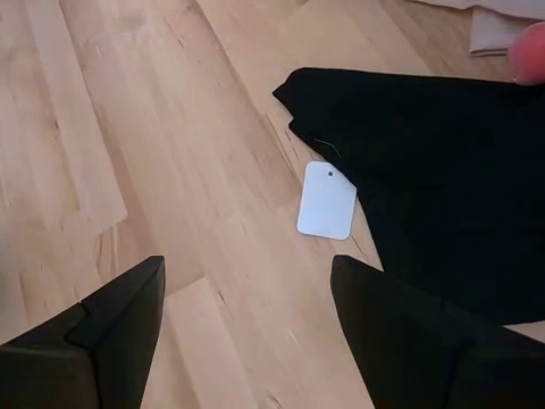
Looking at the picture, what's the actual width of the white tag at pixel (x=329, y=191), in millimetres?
35mm
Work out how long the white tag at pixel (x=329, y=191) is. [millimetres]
50mm
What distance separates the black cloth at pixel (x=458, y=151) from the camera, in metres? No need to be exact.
0.22m
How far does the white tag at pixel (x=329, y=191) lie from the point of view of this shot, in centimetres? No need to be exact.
25cm
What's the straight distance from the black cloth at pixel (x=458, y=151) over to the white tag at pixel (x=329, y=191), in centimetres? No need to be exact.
8cm
